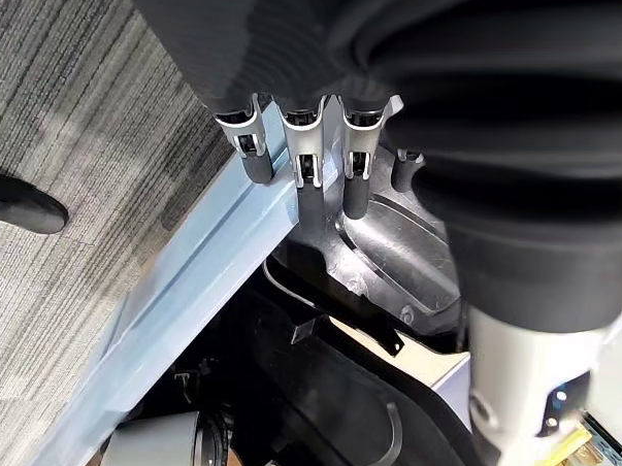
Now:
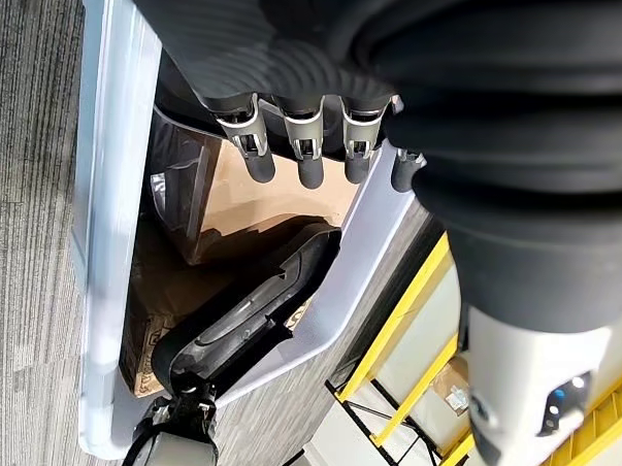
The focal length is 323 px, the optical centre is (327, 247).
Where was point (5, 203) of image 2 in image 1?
[77, 242]
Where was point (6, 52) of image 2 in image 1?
[143, 125]
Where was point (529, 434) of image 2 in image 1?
on the gripper
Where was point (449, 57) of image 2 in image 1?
on the gripper
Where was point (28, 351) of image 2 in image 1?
[21, 383]
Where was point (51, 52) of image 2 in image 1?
[179, 134]
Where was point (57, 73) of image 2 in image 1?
[176, 151]
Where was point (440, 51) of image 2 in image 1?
on the gripper
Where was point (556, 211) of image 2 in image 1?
on the gripper
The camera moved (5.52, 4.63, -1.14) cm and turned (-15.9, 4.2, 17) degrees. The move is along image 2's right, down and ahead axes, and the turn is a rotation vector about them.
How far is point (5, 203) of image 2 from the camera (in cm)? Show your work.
Match in image 1: (77, 242)
Lens distortion: small
With the camera's turn undone = (77, 242) rotated by (15.9, -4.2, -17) degrees = (31, 232)
Disparity in y = 232 - 203 = 29 px
Pixels from centre = 232 - 247 = -15 px
Depth = (focal length * move down - pixels from centre * move ahead) / disparity = (323 * 4.63 - (-15) * (-1.14)) / 29 = (1495.49 - 17.1) / 29 = 1478.39 / 29 = 51.0 cm
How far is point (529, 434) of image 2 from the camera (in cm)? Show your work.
Match in image 1: it moves with the camera, so can't triangulate
Estimated depth: about 7.1 cm
